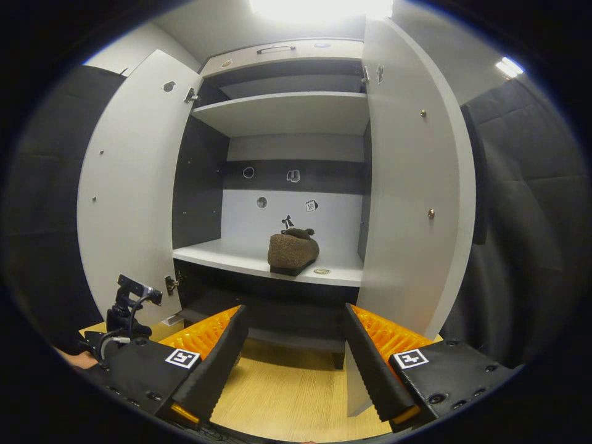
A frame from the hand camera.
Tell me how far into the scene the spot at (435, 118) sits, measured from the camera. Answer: About 10.4cm
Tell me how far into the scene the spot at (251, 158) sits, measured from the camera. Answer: About 71.6cm
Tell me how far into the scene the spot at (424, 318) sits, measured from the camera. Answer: About 10.9cm
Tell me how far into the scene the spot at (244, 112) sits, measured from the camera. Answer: About 48.2cm
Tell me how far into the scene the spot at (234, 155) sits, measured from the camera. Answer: About 72.6cm
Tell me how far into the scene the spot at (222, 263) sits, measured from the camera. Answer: About 41.5cm
